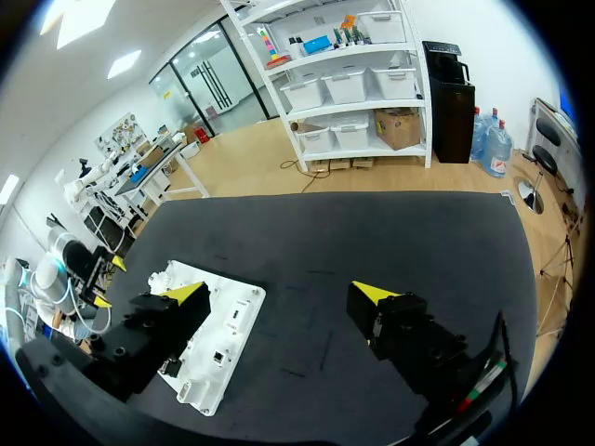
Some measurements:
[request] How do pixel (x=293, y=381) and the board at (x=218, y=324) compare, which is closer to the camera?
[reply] Pixel (x=293, y=381)
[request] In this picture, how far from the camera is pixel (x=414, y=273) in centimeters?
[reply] 23 cm
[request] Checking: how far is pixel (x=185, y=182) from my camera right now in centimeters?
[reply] 258 cm
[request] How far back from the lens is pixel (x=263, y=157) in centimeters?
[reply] 217 cm
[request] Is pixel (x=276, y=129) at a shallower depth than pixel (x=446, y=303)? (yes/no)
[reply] No
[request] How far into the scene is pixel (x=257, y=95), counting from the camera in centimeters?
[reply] 264 cm
